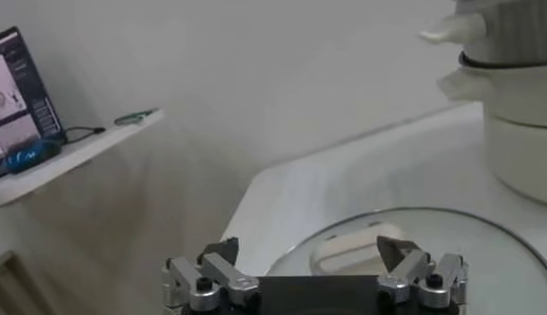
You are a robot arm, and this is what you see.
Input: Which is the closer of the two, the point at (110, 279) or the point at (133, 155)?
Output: the point at (133, 155)
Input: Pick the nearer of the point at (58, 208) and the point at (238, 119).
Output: the point at (238, 119)
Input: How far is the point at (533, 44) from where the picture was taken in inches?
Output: roughly 10.4 in
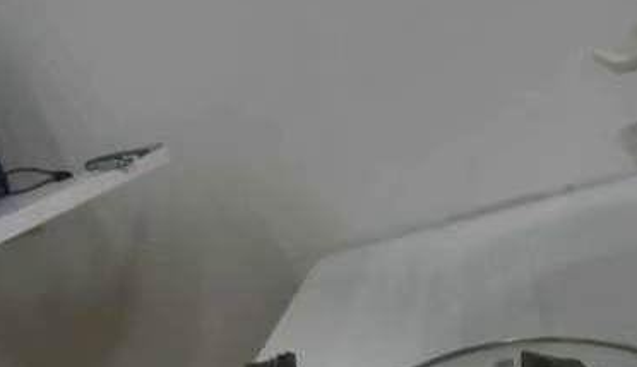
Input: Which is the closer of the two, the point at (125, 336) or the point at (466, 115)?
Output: the point at (466, 115)
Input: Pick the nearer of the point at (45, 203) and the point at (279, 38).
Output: the point at (45, 203)
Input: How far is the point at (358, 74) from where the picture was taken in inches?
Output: roughly 28.1 in
